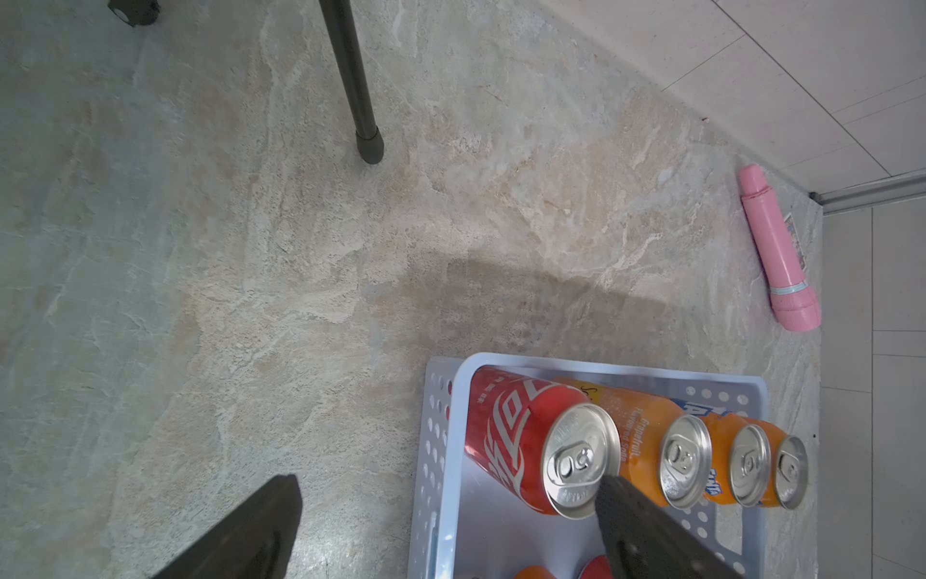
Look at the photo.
is the red Coca-Cola can at pixel 541,439 more right than the gripper fingers
Return a boolean. -> true
In the approach direction, what's the distance between the fingertips and the red Coca-Cola can at pixel 541,439? Roughly is fine. Spell it out. -> forty-seven millimetres
